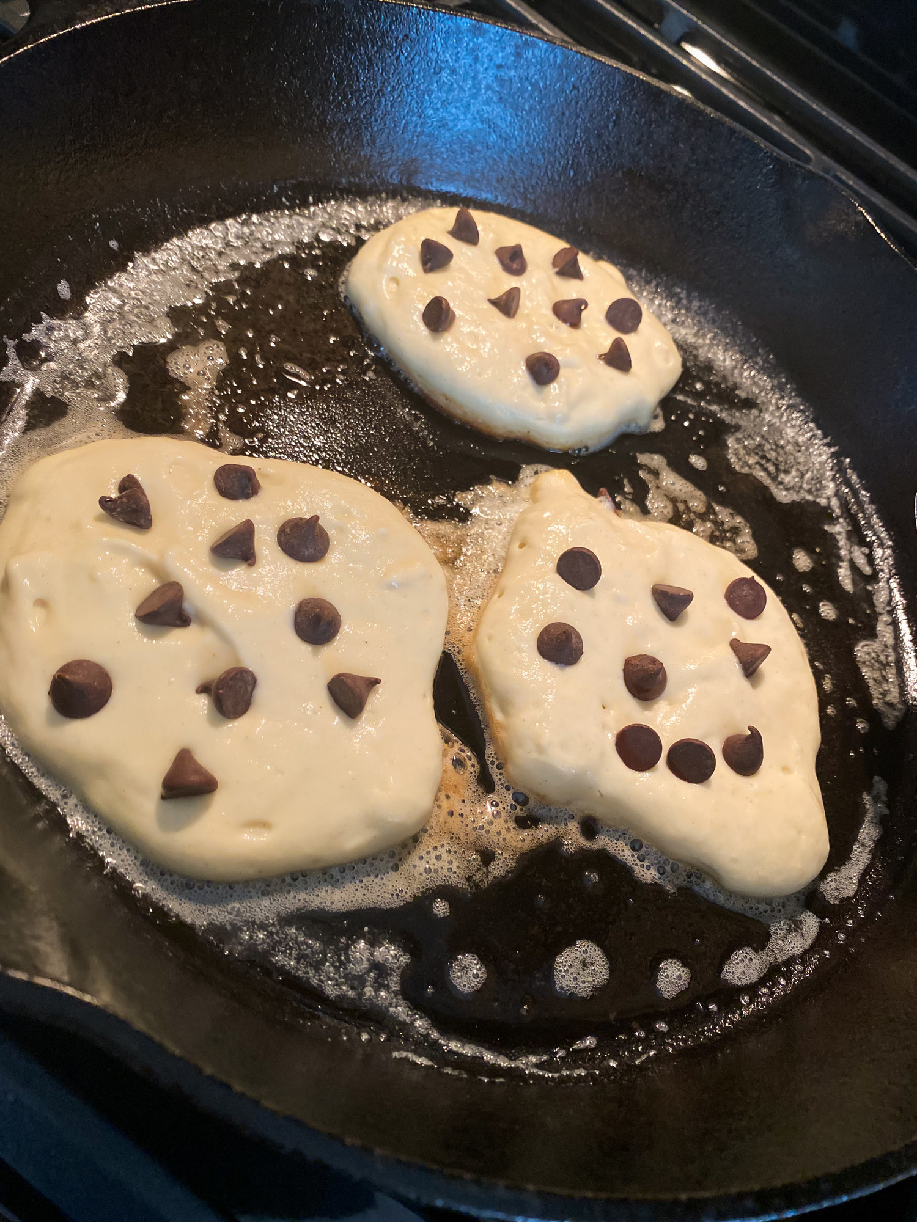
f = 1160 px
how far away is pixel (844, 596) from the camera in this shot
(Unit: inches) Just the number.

13.3

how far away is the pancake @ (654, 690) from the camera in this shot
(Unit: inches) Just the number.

11.3

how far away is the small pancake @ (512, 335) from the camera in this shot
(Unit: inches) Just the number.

13.1

